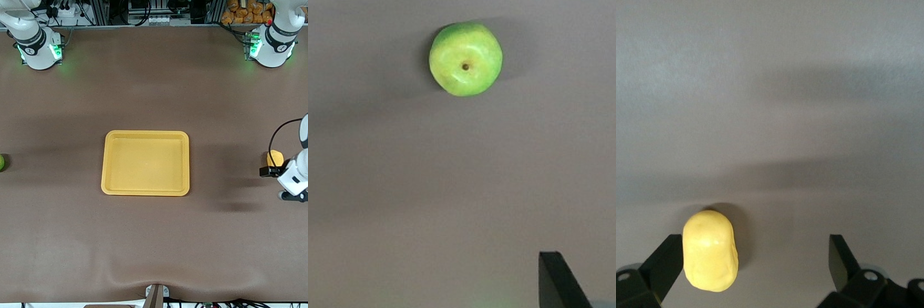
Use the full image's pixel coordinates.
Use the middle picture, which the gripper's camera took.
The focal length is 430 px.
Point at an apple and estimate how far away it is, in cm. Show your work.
Location: (465, 58)
Edges: (429, 59), (502, 59)
Span in the image = 502 - 429 = 73 px
Real span ≈ 7.8 cm
Depth = focal length × real span / span in the image = 430 × 7.8 / 73 = 45.9 cm
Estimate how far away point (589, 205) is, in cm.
59.7
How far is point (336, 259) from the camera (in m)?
0.62
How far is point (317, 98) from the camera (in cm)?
53.0
